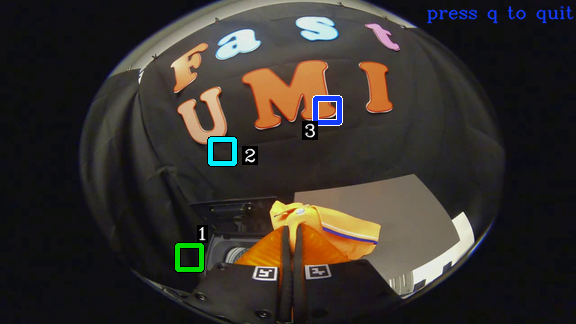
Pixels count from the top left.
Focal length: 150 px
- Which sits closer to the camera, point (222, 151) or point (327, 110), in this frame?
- point (327, 110)
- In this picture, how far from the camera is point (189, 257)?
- approx. 693 mm
